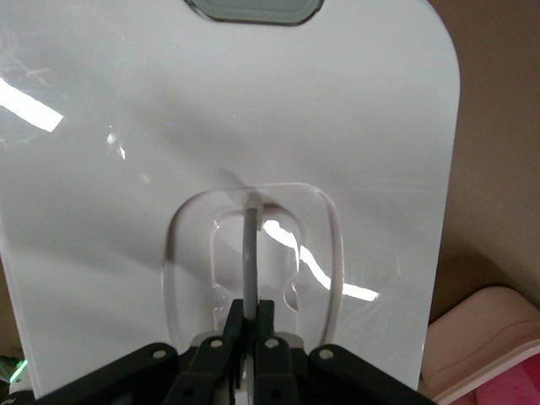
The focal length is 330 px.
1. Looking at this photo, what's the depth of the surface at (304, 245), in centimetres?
around 19.5 cm
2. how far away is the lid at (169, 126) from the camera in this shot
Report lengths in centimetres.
around 16.9 cm
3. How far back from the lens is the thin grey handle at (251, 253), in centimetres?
around 14.4 cm
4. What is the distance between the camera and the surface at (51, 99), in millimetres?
around 151 mm
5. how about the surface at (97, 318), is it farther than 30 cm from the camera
no
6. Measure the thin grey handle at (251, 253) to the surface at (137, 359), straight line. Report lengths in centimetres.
around 5.9 cm
